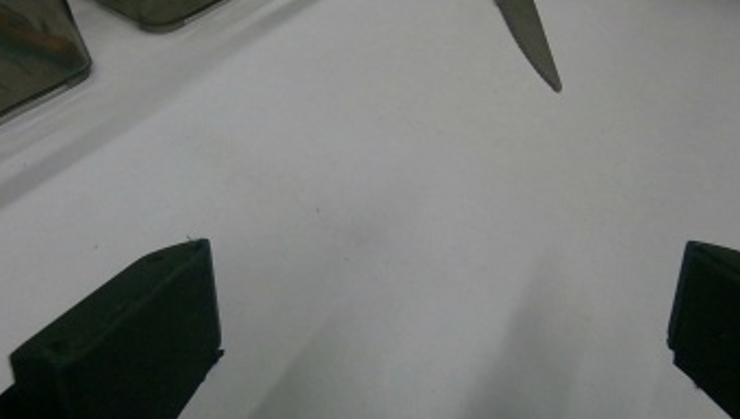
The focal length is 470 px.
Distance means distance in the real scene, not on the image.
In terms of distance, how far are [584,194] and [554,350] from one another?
2.59 inches

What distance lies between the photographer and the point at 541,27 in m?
0.236

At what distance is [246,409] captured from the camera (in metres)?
0.112

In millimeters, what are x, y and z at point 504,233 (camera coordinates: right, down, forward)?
(45, 8, 152)

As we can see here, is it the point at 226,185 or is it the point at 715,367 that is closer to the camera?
the point at 715,367

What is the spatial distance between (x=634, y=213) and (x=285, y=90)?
139 mm

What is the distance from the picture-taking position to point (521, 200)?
0.162 meters

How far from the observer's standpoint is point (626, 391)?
12.2 centimetres

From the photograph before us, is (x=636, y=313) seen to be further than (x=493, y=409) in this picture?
Yes

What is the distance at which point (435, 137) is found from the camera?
178 mm

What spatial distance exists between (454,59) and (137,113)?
131mm

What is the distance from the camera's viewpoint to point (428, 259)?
143mm

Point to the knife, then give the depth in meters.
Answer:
(528, 22), 0.238 meters

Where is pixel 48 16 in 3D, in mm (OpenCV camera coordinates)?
(-103, -62, 159)

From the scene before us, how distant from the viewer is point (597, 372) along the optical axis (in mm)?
125

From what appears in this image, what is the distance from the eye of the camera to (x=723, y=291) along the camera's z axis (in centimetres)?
6.8

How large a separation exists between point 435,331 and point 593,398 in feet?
0.150
